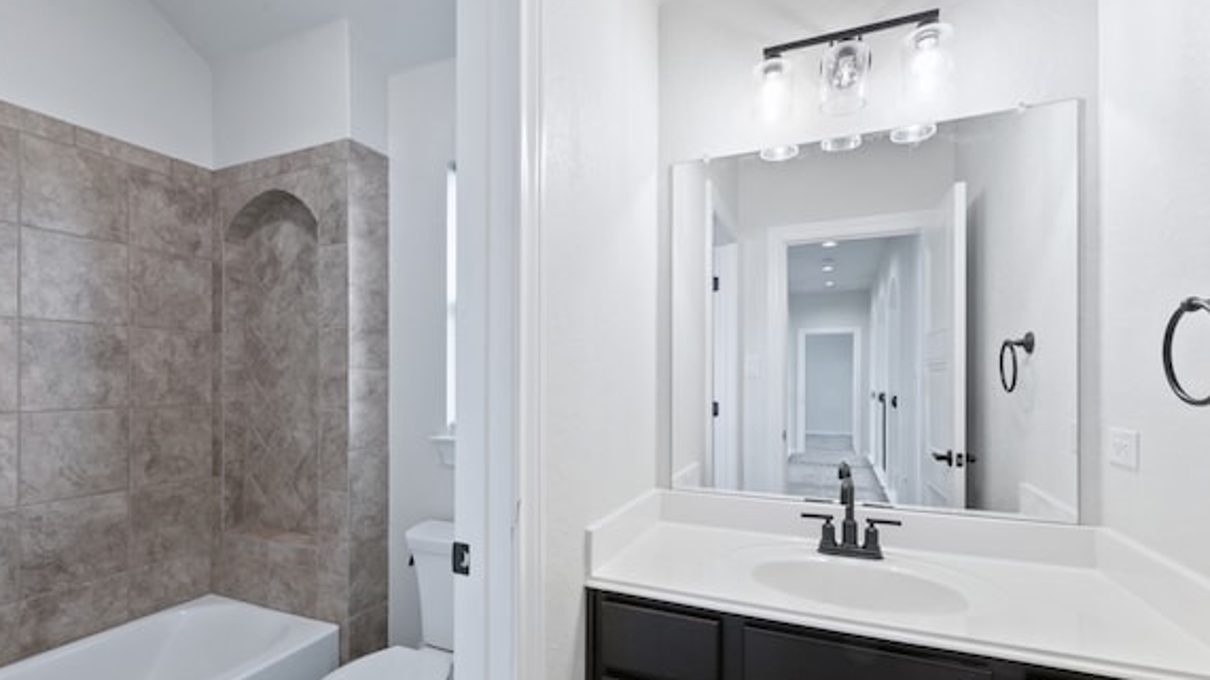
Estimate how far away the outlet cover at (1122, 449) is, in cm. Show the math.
Endpoints: (1123, 428), (1123, 469)
Real size ≈ 9.0 cm
Size in pixels = 469 − 428 = 41 px
Focal length ≈ 530 px
Depth = focal length × real size / size in pixels = 530 × 9.0 / 41 = 116.3 cm
